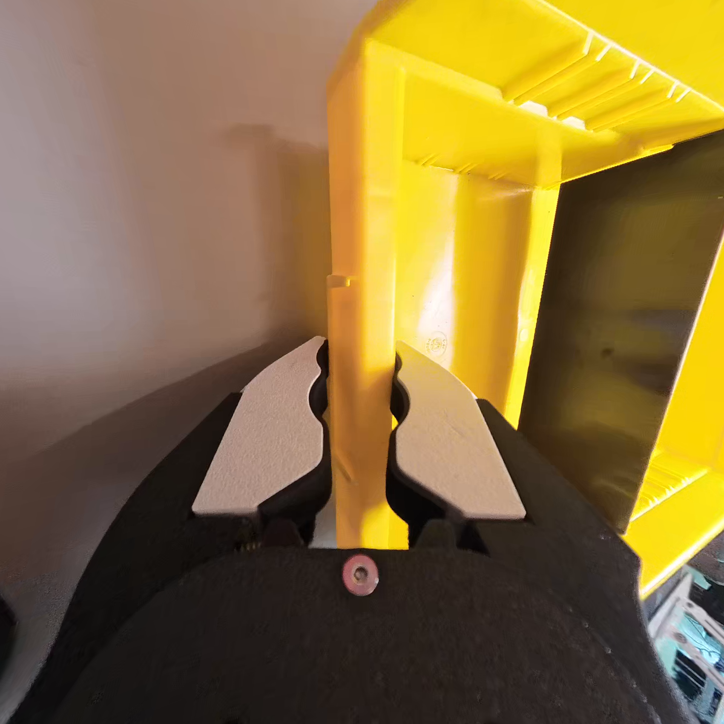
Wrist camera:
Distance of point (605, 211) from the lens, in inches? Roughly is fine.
Approx. 7 inches
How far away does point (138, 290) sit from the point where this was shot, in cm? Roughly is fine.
Approx. 11 centimeters
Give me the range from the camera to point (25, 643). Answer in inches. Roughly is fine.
Approx. 5 inches
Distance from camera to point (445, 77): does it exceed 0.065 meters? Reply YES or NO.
YES
